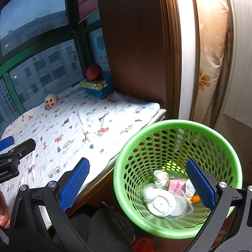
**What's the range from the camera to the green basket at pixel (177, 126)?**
Around 0.286m.

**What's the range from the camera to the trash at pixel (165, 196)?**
Around 0.291m.

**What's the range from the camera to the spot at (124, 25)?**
Around 0.311m.

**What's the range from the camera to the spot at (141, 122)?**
Around 0.374m.

